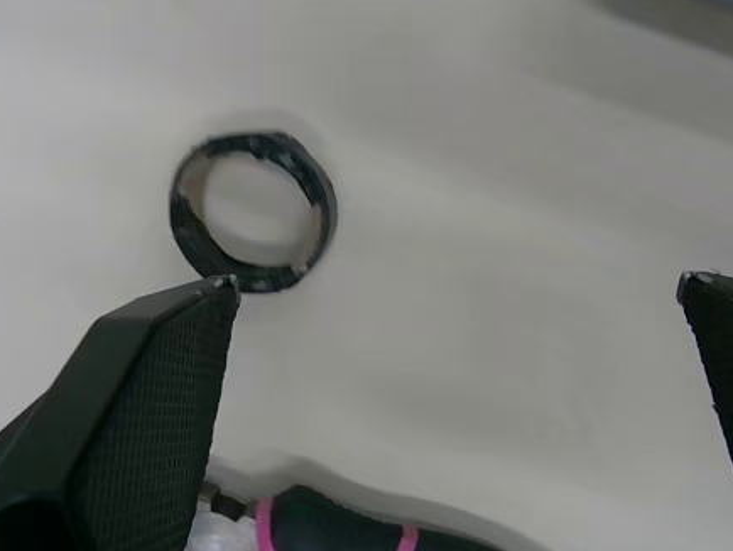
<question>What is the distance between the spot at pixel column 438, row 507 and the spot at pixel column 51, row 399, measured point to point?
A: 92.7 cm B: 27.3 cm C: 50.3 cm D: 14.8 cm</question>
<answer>D: 14.8 cm</answer>
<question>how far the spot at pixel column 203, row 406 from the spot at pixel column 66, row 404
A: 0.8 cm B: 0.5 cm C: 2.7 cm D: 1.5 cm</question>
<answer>C: 2.7 cm</answer>
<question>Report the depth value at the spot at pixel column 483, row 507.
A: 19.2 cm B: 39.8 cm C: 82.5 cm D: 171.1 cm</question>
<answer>A: 19.2 cm</answer>
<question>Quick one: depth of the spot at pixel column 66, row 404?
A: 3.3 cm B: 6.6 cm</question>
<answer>B: 6.6 cm</answer>
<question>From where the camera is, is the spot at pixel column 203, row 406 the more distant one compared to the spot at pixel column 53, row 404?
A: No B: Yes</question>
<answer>B: Yes</answer>
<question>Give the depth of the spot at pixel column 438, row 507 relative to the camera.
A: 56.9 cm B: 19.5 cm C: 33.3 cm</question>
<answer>B: 19.5 cm</answer>
